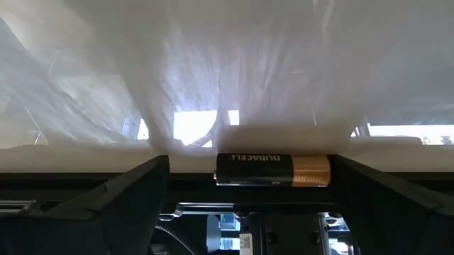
- length (the battery): 5 cm
- the battery distance from viewpoint: 10 cm
